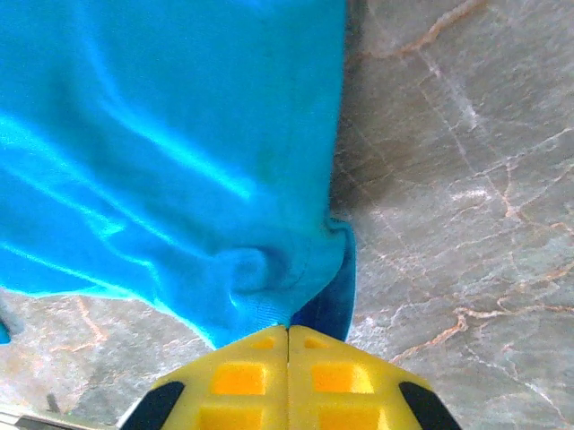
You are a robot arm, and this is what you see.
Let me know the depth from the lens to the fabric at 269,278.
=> 0.119 m.
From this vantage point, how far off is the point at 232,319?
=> 0.129 m.
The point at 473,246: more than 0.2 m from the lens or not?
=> No.
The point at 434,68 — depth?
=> 0.085 m.
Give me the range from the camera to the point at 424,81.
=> 0.088 m.
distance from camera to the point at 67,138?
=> 0.121 m.
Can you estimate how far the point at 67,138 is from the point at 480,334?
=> 0.160 m.
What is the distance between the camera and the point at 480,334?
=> 0.122 m.
